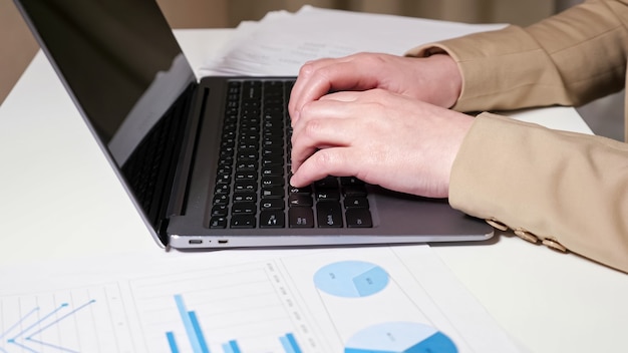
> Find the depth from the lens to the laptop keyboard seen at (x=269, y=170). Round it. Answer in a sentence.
The laptop keyboard seen at (x=269, y=170) is at a depth of 87 centimeters.
